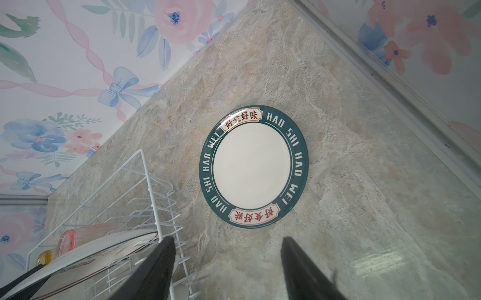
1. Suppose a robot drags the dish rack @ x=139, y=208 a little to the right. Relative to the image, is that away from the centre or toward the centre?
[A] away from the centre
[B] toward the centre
B
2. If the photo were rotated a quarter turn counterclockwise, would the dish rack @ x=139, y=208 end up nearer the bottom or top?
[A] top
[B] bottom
B
